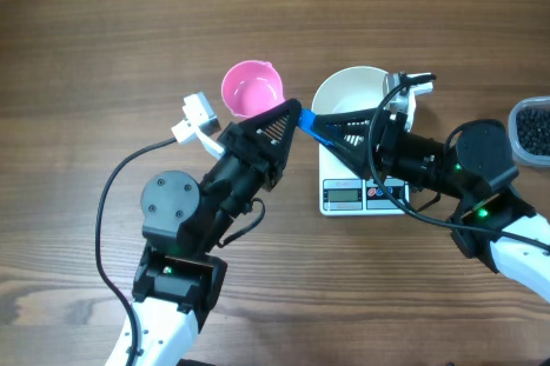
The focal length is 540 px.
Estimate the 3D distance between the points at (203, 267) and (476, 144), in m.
0.315
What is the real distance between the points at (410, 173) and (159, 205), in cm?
27.3
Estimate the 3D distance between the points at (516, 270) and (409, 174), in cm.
15.7
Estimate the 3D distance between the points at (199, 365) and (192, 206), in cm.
29.7
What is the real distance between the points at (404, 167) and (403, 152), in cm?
1.8
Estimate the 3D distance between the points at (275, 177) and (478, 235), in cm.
24.3
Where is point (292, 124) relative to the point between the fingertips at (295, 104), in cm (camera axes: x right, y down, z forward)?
-0.1, 2.6, -1.4
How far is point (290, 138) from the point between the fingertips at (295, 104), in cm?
4.9
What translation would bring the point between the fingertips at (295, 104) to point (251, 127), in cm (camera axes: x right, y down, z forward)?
-4.6, 3.3, -3.3
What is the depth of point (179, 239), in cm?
51.3
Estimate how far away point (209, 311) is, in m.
0.597
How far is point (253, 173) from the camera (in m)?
0.605
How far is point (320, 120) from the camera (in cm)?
61.7
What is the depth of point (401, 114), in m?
0.592
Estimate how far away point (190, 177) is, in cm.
52.2
